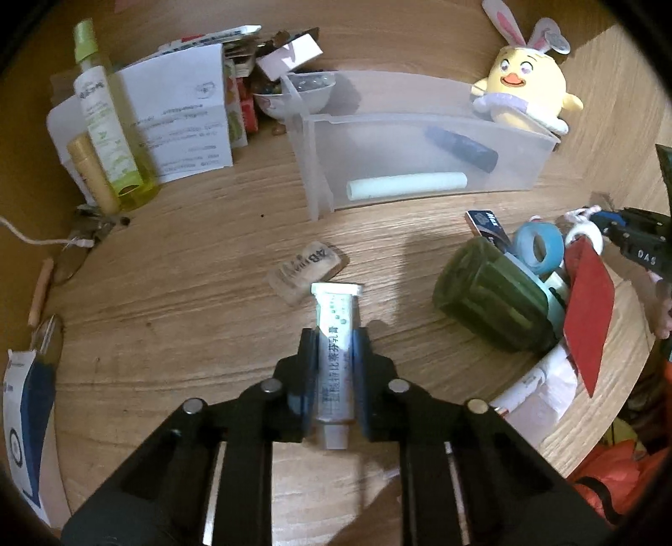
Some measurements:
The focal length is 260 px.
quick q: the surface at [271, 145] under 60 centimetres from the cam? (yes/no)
yes
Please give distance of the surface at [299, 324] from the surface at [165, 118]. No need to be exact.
~23 centimetres
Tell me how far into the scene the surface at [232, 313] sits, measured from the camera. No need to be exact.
~14 centimetres
